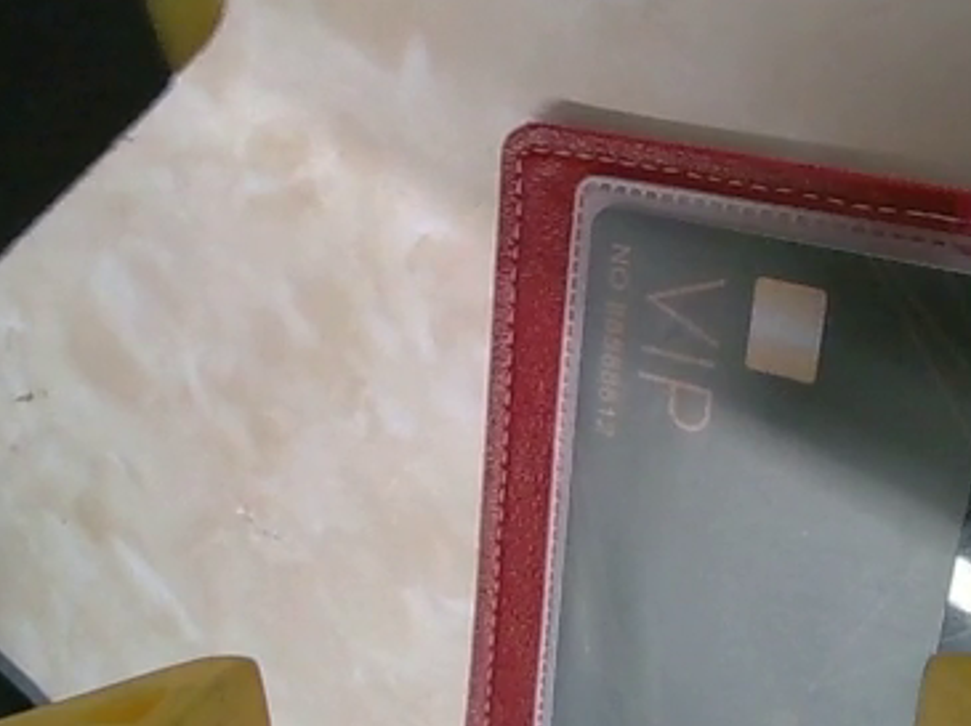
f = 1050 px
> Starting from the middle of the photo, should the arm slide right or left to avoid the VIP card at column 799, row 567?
left
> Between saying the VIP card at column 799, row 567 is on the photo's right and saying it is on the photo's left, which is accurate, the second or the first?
the first
